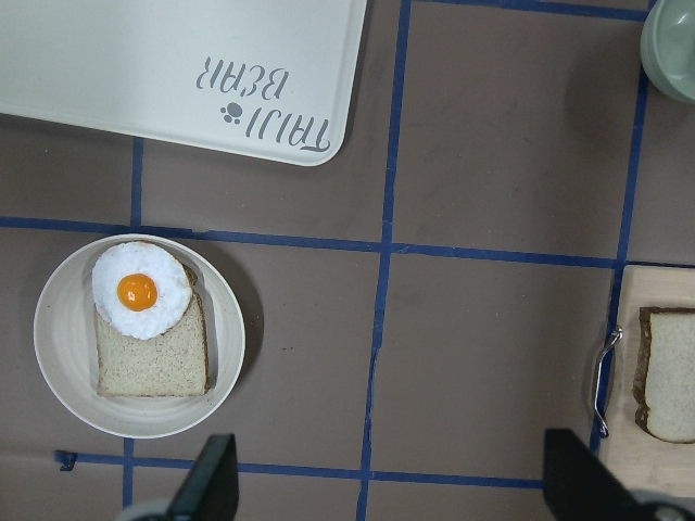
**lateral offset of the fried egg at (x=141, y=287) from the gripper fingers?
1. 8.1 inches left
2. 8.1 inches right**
1. 8.1 inches left

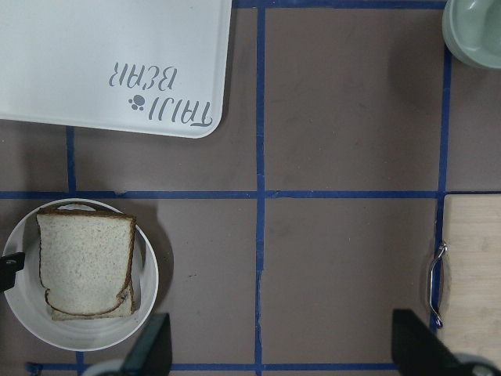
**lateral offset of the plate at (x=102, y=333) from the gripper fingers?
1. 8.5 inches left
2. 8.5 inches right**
1. 8.5 inches left

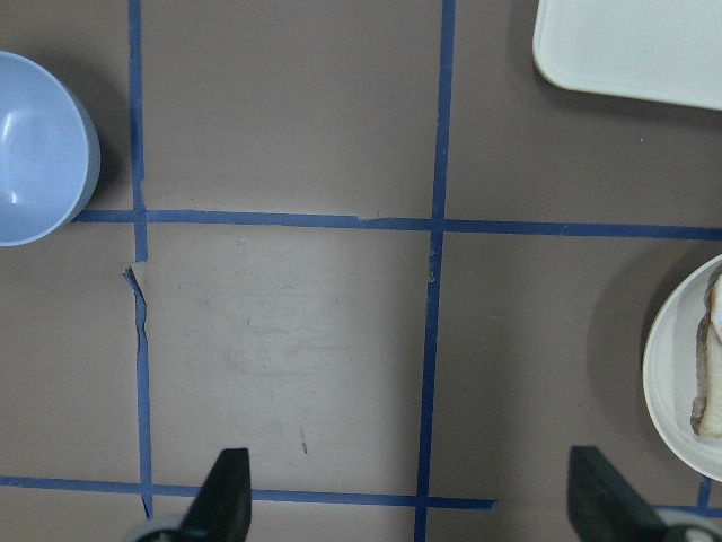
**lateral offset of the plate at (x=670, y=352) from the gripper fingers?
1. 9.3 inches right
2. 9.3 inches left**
1. 9.3 inches right

